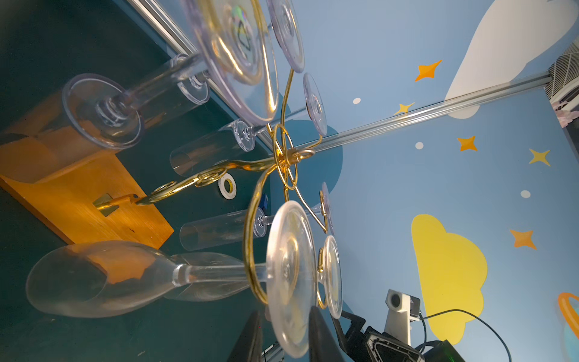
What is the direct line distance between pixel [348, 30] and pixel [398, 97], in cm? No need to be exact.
31 cm
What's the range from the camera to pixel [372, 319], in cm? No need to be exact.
67 cm
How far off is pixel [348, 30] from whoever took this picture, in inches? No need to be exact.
18 in
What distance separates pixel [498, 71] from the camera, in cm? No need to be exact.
59 cm
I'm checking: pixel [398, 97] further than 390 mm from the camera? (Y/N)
Y
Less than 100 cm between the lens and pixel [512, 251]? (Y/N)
Y
